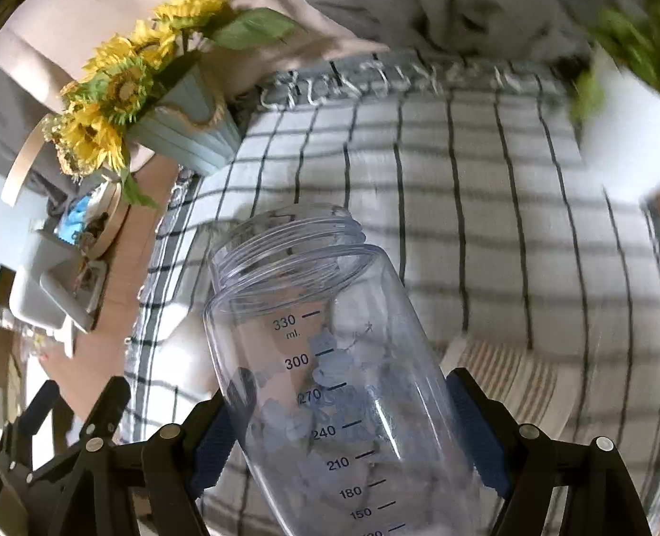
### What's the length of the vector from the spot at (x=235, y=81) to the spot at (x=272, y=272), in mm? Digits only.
428

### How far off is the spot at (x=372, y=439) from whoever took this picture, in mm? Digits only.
71

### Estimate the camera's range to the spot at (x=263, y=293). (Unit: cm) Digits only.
8.7

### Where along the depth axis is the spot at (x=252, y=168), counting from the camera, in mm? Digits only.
372

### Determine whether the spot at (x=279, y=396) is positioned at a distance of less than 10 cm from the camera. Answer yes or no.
yes

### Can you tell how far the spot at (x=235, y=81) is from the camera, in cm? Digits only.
37.1

